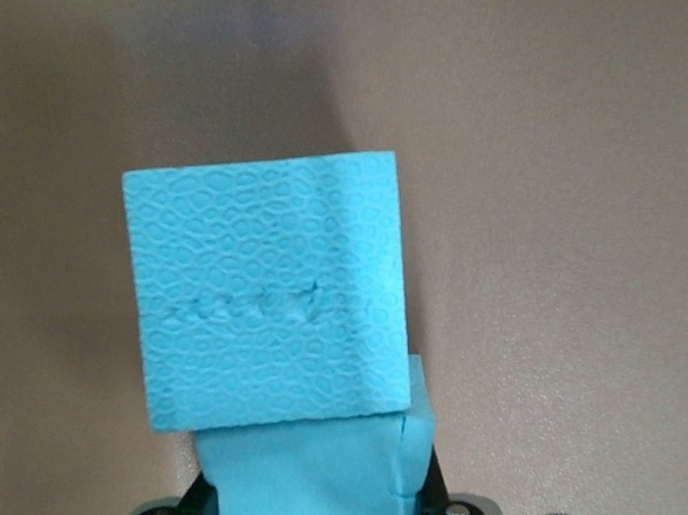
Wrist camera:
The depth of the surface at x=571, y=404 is 7.0 in.
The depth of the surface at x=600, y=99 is 6.8 in.
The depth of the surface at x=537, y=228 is 6.9 in.
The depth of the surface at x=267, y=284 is 4.8 in.
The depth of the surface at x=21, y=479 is 7.4 in.
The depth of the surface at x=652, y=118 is 6.8 in.
